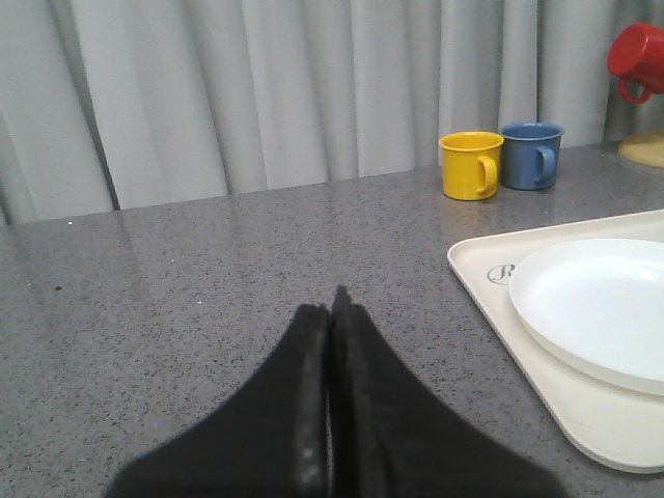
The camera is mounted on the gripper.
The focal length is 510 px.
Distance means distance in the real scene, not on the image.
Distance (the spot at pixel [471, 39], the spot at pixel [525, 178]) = 0.209 m
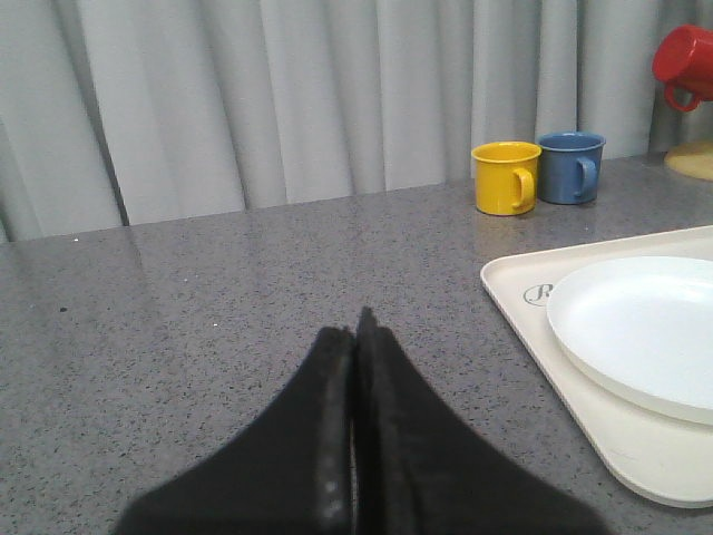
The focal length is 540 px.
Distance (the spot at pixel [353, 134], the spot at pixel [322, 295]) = 0.298 m
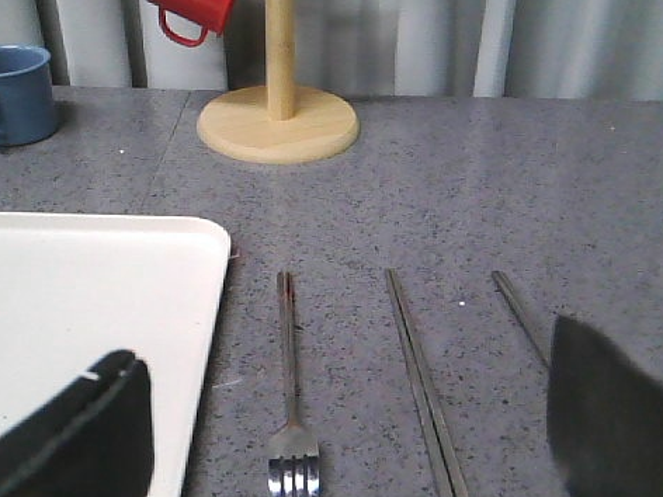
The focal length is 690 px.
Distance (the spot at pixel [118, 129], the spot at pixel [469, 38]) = 0.356 m
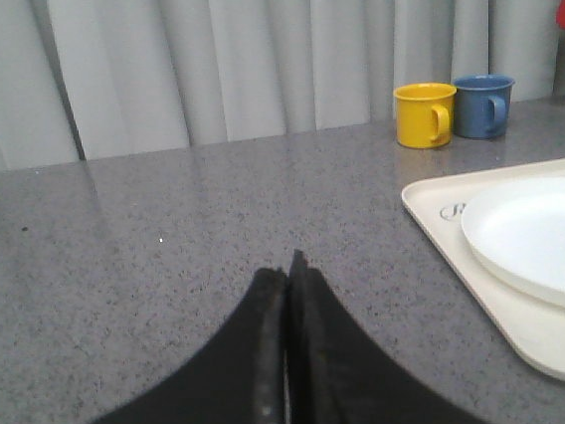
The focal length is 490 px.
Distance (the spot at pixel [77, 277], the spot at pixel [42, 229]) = 0.127 m
